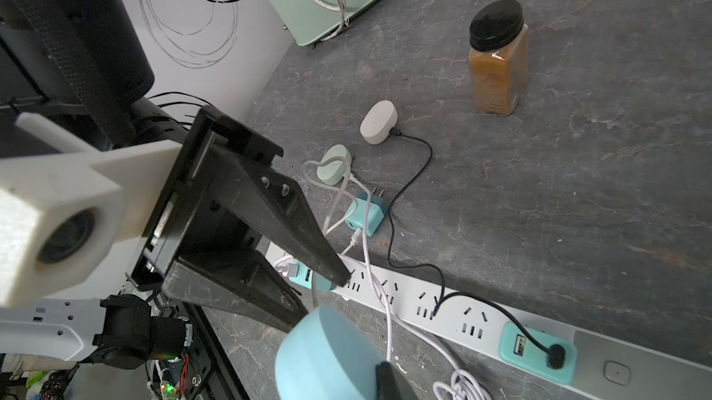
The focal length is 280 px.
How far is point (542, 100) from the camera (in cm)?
34.0
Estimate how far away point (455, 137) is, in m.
0.386
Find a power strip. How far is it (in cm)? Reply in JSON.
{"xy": [629, 376], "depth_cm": 20.0}
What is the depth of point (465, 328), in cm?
27.3
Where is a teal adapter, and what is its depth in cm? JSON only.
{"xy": [520, 353], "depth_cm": 23.4}
